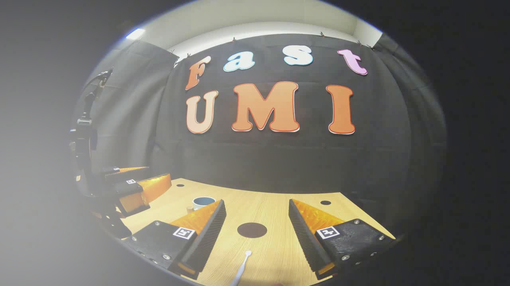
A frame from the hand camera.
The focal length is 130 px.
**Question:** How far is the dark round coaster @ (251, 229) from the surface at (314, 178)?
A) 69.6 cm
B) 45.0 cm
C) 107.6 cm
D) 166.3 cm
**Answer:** B) 45.0 cm

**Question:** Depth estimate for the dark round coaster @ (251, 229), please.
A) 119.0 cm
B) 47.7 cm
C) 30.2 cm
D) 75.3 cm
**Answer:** C) 30.2 cm

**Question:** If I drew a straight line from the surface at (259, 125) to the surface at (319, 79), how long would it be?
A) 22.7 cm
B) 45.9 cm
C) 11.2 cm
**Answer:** B) 45.9 cm

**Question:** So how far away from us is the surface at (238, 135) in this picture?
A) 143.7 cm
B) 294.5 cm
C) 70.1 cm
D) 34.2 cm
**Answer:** C) 70.1 cm

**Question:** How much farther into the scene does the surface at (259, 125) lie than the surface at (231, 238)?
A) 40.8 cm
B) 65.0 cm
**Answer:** A) 40.8 cm

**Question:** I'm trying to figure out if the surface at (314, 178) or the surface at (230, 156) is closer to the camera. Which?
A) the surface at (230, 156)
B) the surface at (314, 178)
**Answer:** B) the surface at (314, 178)

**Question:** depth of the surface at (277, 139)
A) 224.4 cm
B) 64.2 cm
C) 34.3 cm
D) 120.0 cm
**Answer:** B) 64.2 cm

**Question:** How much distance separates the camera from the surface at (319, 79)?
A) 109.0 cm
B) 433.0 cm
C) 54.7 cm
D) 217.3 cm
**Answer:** C) 54.7 cm

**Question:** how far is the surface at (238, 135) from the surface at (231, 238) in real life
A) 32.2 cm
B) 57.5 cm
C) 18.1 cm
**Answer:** B) 57.5 cm

